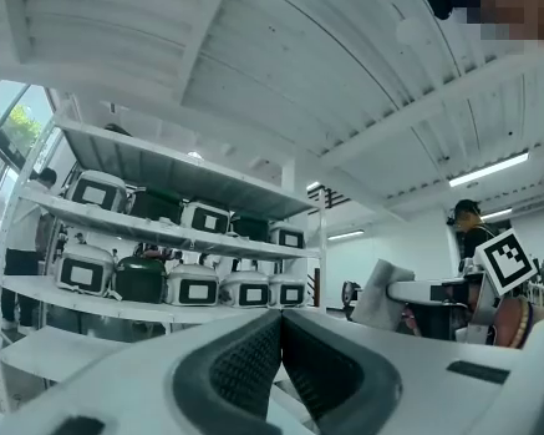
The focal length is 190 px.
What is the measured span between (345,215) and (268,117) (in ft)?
11.71

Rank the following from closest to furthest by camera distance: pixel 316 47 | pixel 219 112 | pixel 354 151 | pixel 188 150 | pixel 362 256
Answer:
pixel 316 47 → pixel 219 112 → pixel 354 151 → pixel 188 150 → pixel 362 256

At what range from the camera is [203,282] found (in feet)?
3.66

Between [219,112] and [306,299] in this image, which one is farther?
[219,112]

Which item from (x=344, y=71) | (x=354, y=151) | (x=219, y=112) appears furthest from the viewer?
(x=354, y=151)

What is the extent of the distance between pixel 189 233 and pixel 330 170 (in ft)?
7.75

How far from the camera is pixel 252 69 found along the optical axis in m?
1.47

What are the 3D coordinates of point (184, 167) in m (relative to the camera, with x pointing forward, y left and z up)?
(1.140, 0.566, 0.323)

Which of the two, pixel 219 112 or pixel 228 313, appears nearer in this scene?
pixel 228 313

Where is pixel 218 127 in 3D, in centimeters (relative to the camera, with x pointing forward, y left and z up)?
(187.1, 58.0, 96.3)

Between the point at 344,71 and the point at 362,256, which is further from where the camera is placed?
the point at 362,256

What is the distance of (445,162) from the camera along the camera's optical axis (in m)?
2.24

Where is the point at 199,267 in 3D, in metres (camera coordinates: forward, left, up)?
(1.141, 0.463, -0.318)

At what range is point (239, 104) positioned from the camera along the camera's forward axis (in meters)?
1.86

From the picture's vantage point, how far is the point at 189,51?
1.10 meters

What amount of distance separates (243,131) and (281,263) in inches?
60.63

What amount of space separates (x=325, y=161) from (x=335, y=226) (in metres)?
2.97

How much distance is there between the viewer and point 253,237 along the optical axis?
1317 mm

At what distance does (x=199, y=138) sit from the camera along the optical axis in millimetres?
2557

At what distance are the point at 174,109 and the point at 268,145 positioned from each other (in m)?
1.10

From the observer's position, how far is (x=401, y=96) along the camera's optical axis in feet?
4.88

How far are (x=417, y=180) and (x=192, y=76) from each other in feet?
12.36

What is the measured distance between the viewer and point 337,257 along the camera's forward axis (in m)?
5.49
